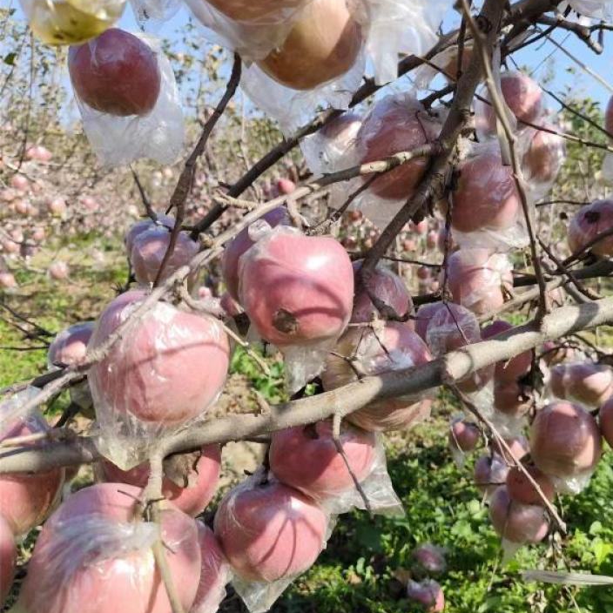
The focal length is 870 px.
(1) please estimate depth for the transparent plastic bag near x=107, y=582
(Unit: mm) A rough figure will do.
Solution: 462 mm
